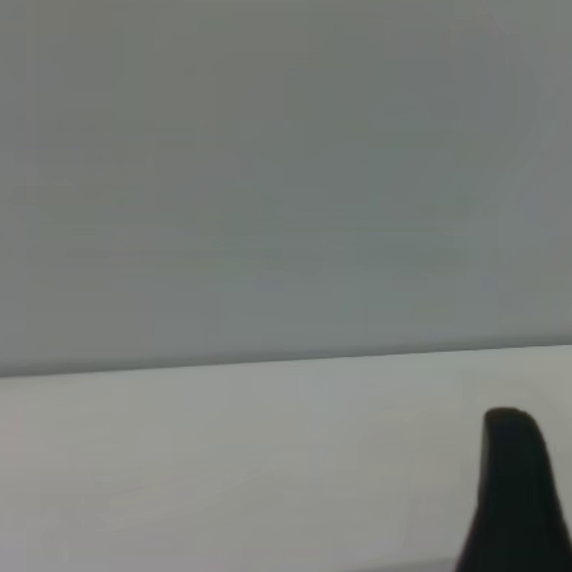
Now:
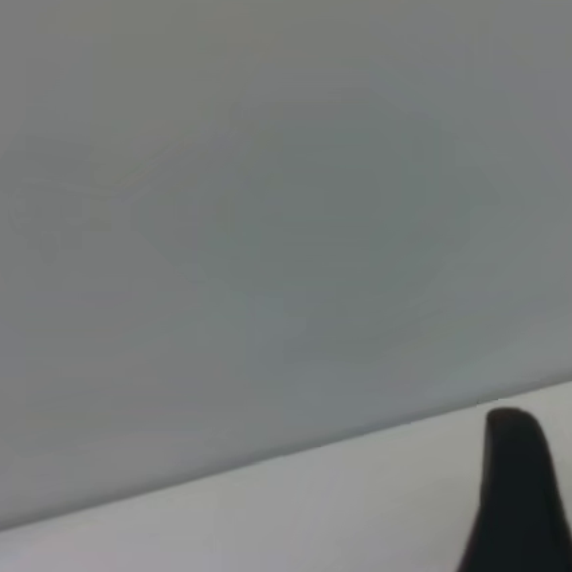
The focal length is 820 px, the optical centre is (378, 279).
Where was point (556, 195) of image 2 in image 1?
out of view
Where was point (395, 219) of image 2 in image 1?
[454, 144]
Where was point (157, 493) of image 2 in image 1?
[136, 376]
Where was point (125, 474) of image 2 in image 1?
[105, 351]
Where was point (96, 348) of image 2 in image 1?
[96, 216]
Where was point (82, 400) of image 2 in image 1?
[72, 267]
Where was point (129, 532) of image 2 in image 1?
[99, 412]
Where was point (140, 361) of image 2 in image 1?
[142, 240]
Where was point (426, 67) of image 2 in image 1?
out of view
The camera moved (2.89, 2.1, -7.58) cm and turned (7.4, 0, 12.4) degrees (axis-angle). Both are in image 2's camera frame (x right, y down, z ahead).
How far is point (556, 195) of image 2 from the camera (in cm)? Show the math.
Same point in image 1: out of view, so can't triangulate
Estimated depth ≈ 77.9 cm
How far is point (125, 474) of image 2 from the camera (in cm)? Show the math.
Same point in image 1: (105, 351)
Lens distortion: small
Corrected for the turn = (105, 351) rotated by (-7.4, 0, -12.4) degrees = (132, 518)
Shift in y = 518 - 474 = 44 px
Pixels from centre = 518 - 279 = 239 px
Depth = (focal length · move down - pixels from centre · move ahead) / shift = (820 · 2.1 - 239 · (-7.58)) / 44 = (1722 - (-1811.62)) / 44 = 3533.62 / 44 = 80.3 cm
